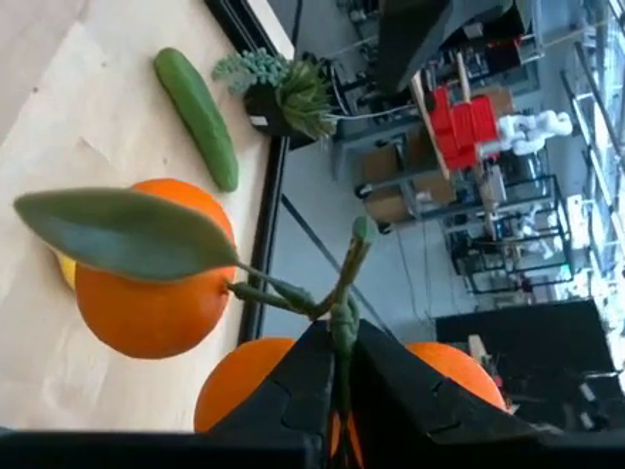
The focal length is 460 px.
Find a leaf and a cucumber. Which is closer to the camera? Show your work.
Leaf: at (122, 229), depth ≈ 10.2 cm
Cucumber: at (175, 71), depth ≈ 46.1 cm
Compare the depths: 10.2 < 46.1
Closer: leaf
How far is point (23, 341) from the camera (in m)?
0.301
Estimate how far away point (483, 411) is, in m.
0.062
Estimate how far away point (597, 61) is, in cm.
454.2
